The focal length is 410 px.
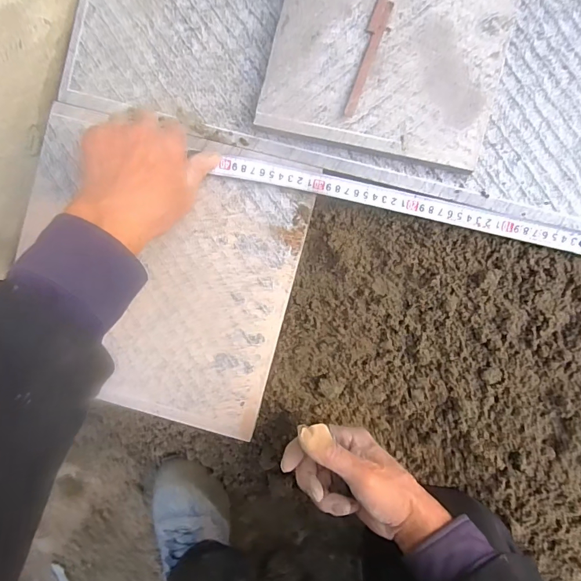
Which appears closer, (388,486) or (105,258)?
(105,258)

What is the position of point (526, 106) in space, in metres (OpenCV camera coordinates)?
(0.240, -0.186, 0.424)

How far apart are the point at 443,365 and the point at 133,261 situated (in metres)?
0.326

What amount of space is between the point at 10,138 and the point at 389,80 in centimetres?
37.8

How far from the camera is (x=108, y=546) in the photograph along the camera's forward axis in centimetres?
58.0

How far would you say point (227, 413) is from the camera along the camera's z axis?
435 mm

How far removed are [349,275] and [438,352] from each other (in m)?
0.128

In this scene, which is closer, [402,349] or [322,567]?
[402,349]

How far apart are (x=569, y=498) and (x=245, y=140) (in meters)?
0.515

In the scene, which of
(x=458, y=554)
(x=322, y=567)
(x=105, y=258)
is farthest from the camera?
(x=322, y=567)

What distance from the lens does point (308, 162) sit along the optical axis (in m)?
0.436

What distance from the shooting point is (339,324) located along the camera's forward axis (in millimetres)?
439

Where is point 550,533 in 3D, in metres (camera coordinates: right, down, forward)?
(0.290, 0.272, 0.443)

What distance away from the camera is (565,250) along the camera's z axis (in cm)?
43.1

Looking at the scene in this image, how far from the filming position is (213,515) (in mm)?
499

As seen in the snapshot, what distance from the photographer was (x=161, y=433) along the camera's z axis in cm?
47.9

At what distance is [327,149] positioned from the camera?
436mm

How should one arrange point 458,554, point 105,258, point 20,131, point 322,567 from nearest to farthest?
point 105,258, point 458,554, point 20,131, point 322,567

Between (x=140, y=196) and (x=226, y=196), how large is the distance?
0.118 m

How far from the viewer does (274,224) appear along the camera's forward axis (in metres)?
0.435

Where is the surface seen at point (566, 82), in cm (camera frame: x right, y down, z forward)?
(27.7, -20.7, 42.0)

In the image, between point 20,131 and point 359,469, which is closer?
point 359,469

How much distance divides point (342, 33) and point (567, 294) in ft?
1.158
